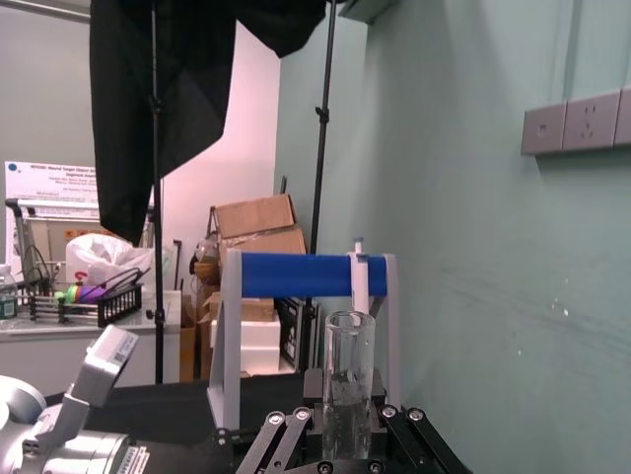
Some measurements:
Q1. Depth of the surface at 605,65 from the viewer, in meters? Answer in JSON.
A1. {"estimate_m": 0.658}

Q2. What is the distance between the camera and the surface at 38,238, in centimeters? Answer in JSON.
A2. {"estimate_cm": 153.9}

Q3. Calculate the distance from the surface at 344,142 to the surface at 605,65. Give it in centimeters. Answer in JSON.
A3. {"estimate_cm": 105.0}

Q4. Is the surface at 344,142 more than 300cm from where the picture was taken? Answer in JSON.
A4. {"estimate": false}

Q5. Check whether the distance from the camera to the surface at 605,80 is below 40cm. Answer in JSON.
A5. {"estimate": false}

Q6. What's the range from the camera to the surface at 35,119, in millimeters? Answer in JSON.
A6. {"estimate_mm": 2357}

